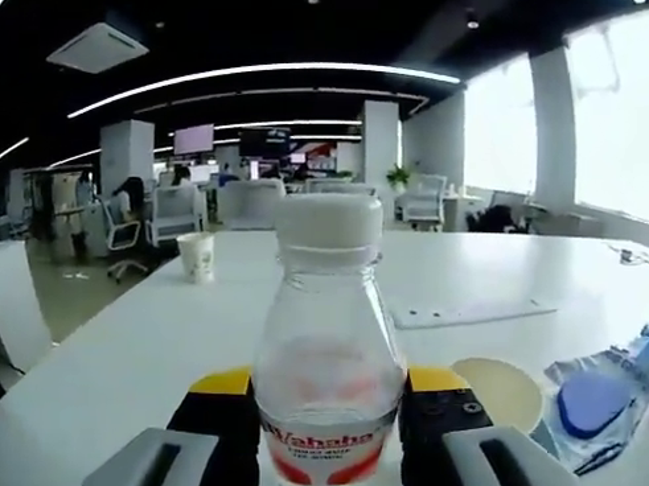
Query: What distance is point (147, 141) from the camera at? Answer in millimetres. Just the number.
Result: 4842
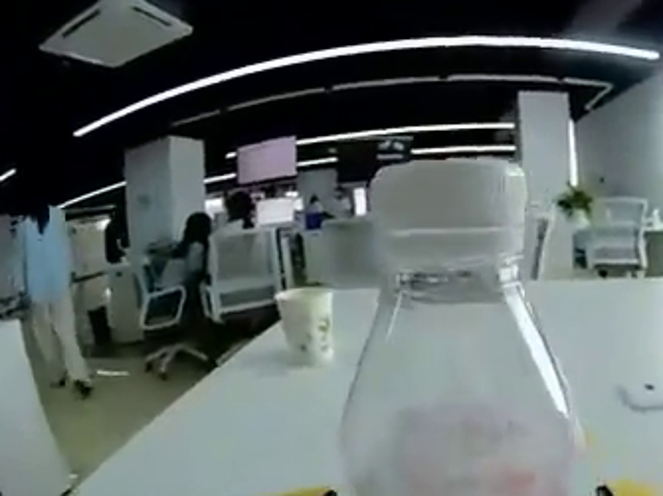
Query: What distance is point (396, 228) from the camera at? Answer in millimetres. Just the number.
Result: 81
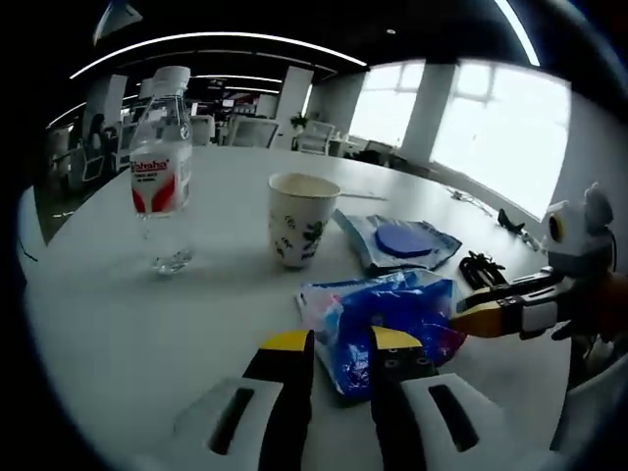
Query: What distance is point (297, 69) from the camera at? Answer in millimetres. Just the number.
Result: 4098
